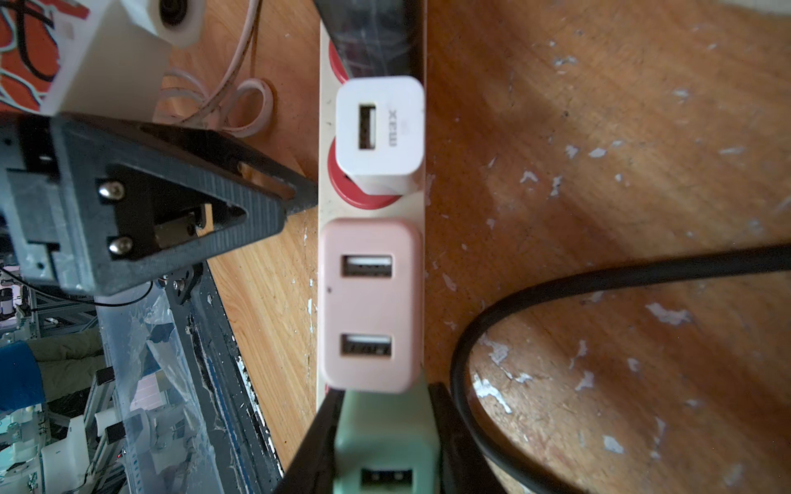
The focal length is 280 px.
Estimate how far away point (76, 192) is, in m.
0.102
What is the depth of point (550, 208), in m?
0.111
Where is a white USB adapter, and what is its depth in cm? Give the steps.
Position in the image: (380, 105)
Edge pixels: (336, 135), (424, 135)
Apparent span = 424 - 336 = 88 px
Real span: about 2.2 cm
Distance = focal length * real span / apparent span = 280 * 2.2 / 88 = 7.0 cm
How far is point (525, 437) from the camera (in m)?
0.118
